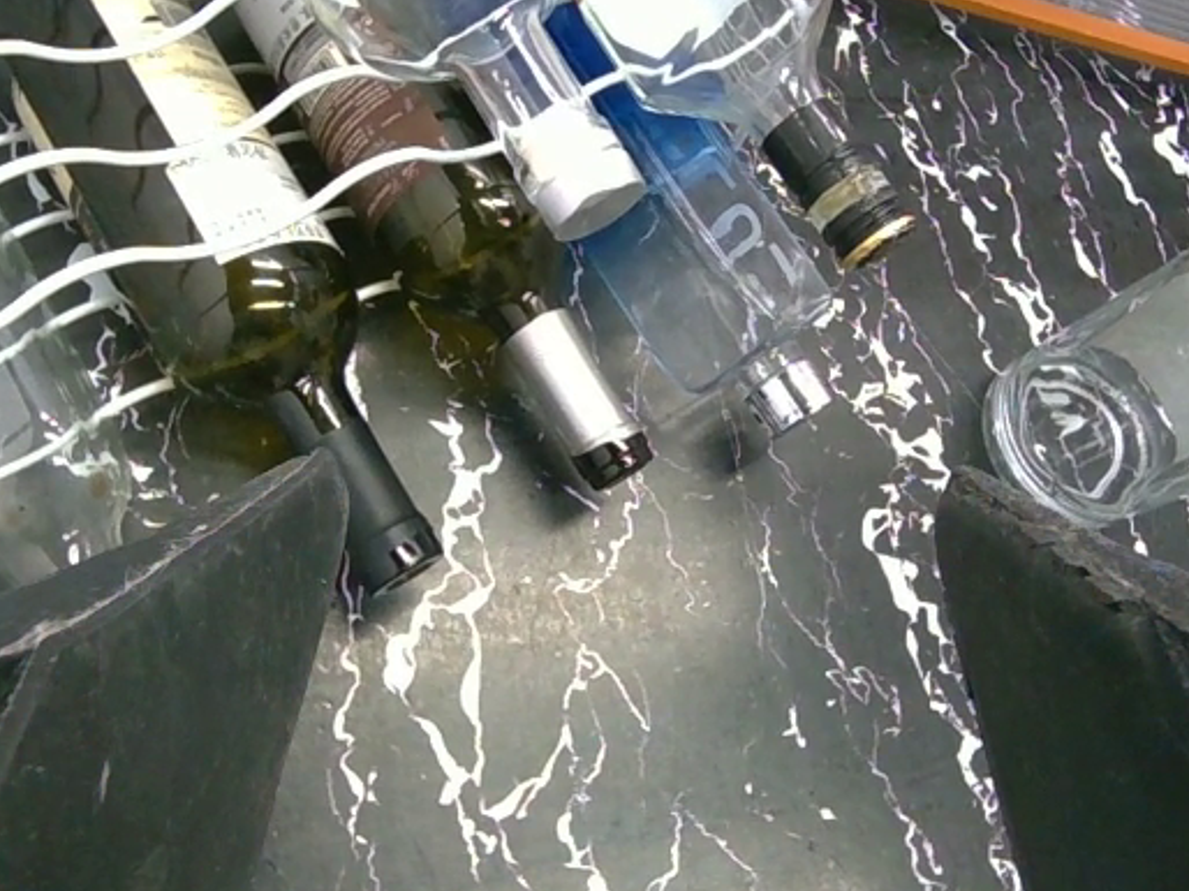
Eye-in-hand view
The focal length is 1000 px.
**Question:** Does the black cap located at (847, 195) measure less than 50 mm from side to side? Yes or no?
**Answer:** yes

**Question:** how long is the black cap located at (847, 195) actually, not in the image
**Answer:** Approximately 55 mm.

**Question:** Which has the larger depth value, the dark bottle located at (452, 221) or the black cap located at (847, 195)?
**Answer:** It would be the dark bottle.

